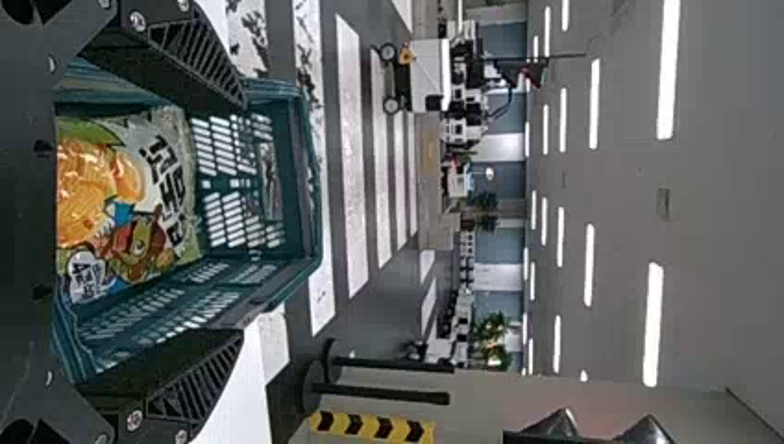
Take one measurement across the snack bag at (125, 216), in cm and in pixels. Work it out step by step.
Real size ≈ 14.7 cm
Edges: (117, 118), (131, 286)
Size in the image = sqrt((131 - 117)^2 + (286 - 118)^2) = 169 px
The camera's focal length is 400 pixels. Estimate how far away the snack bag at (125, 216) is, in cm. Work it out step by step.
Depth = focal length * real size / size in the image = 400 * 14.7 / 169 = 34.8 cm
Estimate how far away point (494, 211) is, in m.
13.68
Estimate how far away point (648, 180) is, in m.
3.94
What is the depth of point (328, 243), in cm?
285.9
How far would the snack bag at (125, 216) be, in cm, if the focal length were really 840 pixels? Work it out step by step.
Depth = focal length * real size / size in the image = 840 * 14.7 / 169 = 73.1 cm
